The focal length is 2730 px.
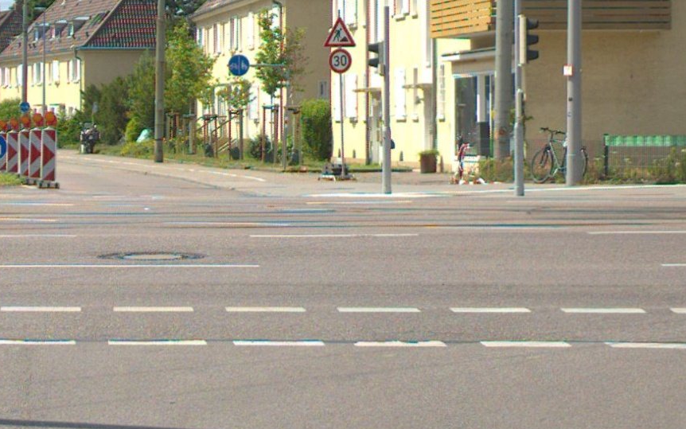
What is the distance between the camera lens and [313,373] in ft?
46.1

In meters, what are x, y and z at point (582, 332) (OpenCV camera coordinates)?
(1.41, 0.69, 16.17)

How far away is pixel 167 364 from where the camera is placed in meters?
14.3

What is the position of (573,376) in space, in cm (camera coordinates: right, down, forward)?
(118, 82, 1408)

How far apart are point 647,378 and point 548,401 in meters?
1.14

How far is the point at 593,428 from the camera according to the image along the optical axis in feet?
40.4

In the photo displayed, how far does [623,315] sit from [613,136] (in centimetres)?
4656

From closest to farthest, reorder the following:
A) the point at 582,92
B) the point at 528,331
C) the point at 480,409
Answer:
the point at 480,409 < the point at 528,331 < the point at 582,92

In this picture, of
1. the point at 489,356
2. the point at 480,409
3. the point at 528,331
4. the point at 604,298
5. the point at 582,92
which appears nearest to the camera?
the point at 480,409

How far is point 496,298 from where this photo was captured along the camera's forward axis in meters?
18.2

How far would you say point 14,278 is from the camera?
748 inches

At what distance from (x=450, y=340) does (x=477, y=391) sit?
2220mm

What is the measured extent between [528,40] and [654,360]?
43331 millimetres

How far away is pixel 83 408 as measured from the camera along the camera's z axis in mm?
12469

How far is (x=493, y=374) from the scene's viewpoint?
14.2m

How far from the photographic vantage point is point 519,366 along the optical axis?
1458 centimetres

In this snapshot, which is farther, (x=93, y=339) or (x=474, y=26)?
(x=474, y=26)

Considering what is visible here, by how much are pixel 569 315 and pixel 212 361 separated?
3.29m

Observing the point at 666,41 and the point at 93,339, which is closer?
the point at 93,339

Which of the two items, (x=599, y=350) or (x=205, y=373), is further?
(x=599, y=350)

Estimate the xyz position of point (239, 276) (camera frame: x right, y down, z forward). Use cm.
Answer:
(-74, 44, 1949)

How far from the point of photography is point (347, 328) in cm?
1620

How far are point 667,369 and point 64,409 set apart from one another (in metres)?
3.61
